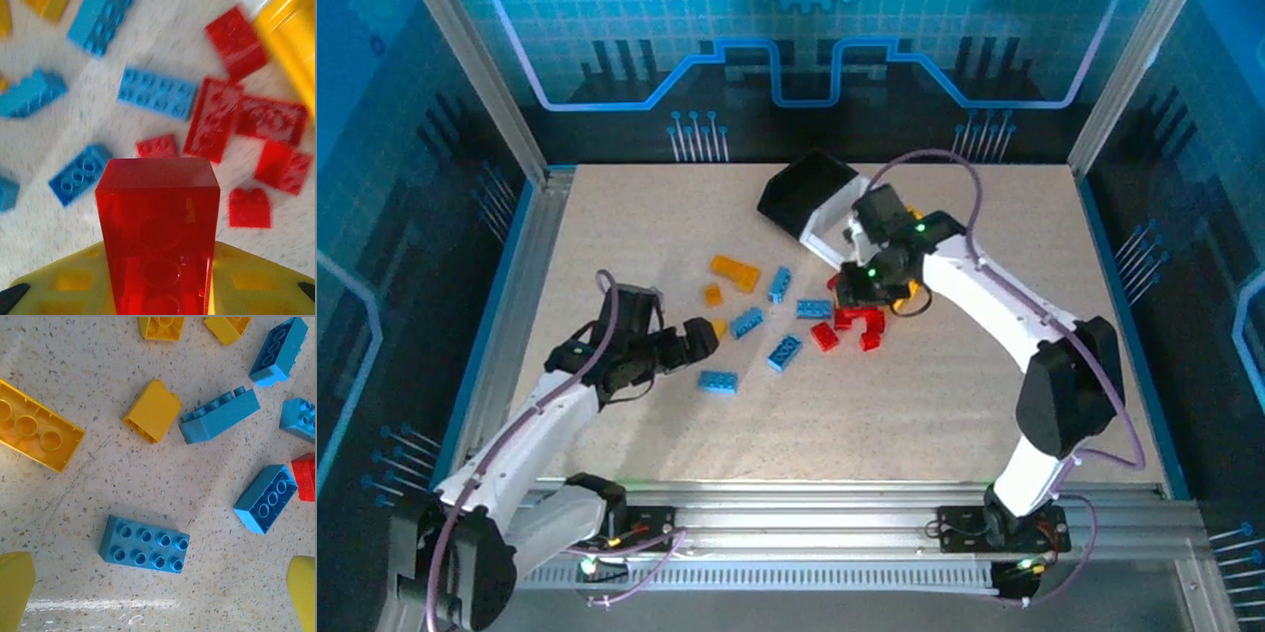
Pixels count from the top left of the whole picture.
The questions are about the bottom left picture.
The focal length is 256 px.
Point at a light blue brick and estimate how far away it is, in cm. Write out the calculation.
Position in the image: (144, 544)
Edge pixels: (103, 536), (185, 557)
Size in the image = sqrt((185 - 103)**2 + (557 - 536)**2) = 85 px
True size ~ 6.6 cm
Depth = focal length * true size / size in the image = 256 * 6.6 / 85 = 19.9 cm
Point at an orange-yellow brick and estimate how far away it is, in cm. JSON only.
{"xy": [18, 420], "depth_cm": 15.1}
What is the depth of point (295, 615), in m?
0.29
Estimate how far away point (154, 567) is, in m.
0.19
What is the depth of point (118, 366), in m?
0.20
